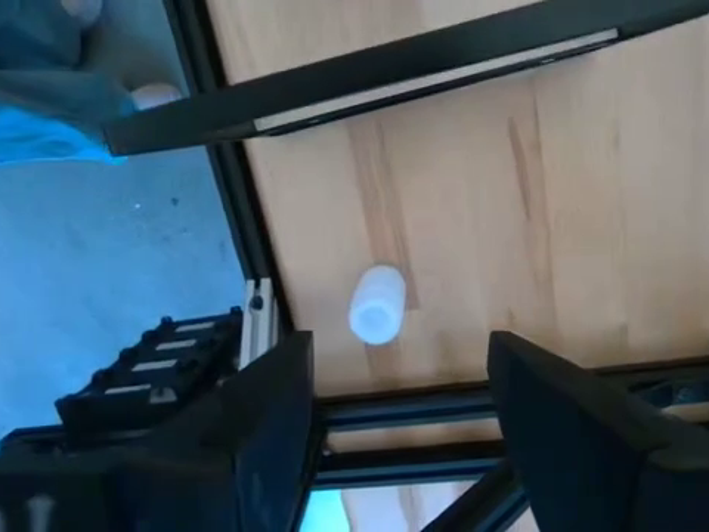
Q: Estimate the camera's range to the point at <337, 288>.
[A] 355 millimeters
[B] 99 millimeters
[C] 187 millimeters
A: [A]
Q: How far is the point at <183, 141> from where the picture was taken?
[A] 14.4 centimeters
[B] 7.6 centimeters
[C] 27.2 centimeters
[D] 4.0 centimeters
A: [A]
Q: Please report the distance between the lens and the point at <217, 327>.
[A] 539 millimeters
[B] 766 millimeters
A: [A]
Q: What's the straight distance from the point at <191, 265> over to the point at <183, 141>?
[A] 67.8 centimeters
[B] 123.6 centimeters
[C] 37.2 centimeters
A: [B]
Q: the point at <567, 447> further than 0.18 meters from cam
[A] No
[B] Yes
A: [A]
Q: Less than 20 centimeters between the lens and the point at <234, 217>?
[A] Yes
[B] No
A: [B]
